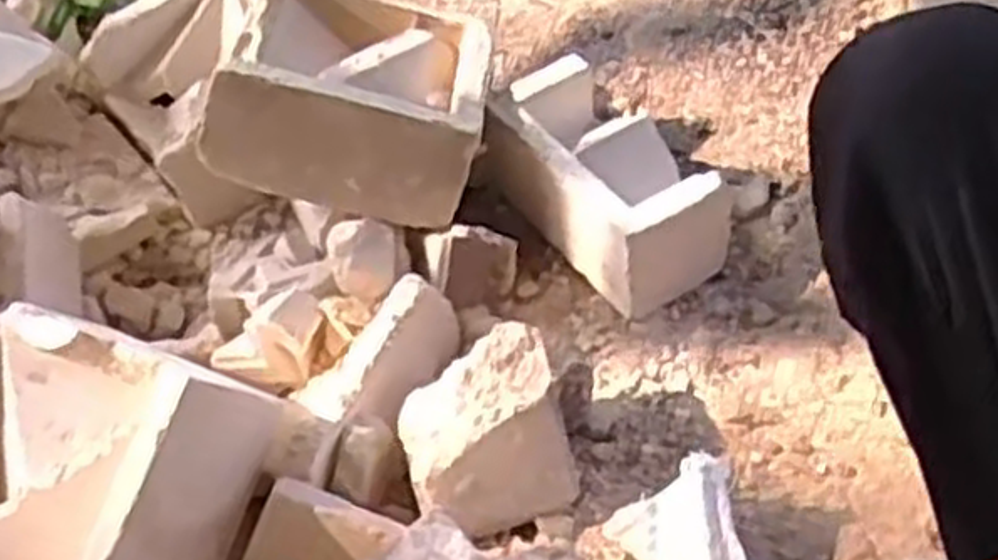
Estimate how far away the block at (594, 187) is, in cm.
97.2
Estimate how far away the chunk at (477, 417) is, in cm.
79.6
